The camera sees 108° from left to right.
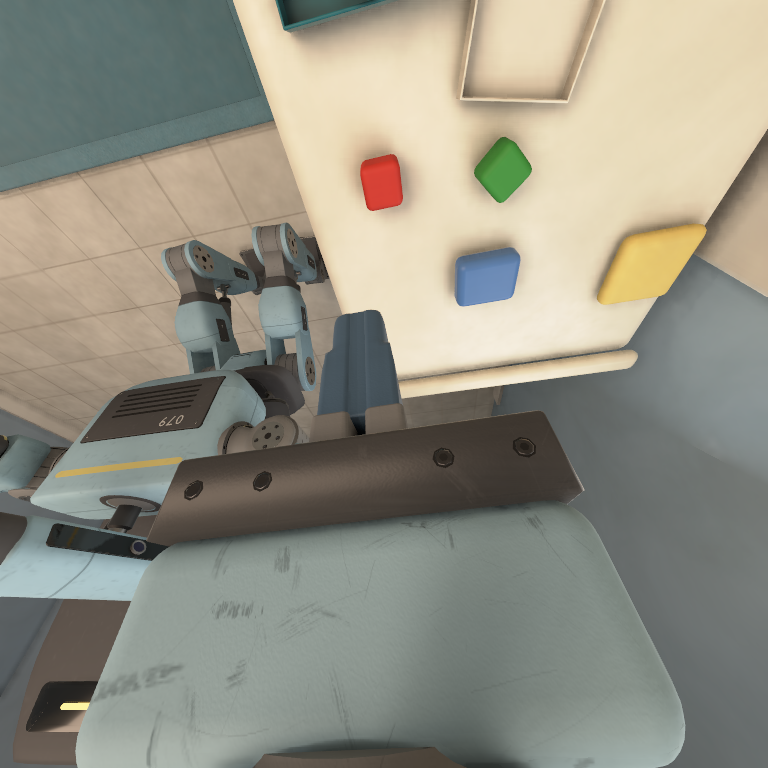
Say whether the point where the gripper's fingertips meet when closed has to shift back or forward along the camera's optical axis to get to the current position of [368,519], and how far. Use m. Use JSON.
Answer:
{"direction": "back", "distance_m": 0.071}

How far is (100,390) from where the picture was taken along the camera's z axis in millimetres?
2230

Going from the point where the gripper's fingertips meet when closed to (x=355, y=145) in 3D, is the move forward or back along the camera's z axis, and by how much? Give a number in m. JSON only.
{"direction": "forward", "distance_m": 0.293}

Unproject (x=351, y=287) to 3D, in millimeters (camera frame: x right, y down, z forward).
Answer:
(-71, -211, 602)

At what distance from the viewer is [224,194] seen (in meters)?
1.246

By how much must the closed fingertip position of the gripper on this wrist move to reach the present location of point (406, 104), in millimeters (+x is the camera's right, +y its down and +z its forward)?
(40, -378, 261)

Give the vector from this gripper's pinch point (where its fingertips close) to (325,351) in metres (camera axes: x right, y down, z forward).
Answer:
(-0.413, -0.216, 1.856)

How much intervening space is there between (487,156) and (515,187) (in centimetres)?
6.4

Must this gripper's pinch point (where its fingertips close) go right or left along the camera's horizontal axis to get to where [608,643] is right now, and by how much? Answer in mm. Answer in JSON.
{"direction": "right", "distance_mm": 41}

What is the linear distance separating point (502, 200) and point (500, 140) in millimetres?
77

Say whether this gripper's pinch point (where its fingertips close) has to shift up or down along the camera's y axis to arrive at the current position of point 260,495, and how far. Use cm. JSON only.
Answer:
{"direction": "down", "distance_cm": 4.4}

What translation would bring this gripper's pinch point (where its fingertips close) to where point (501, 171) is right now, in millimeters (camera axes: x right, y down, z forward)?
(182, -296, 278)

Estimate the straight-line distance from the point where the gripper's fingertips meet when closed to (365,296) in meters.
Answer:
0.523

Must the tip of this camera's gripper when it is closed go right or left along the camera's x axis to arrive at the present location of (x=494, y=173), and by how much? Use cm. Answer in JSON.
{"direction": "right", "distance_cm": 17.2}

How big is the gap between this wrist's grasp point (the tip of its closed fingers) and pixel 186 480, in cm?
8.5

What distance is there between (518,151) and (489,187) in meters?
0.052

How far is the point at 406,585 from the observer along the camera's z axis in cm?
4.8

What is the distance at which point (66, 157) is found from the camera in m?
1.114

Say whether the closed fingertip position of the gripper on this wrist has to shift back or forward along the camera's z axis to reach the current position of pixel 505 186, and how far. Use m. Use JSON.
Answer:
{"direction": "forward", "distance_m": 0.292}

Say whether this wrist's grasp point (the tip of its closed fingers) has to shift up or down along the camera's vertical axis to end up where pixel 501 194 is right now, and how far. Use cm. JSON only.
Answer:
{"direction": "up", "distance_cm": 27.7}
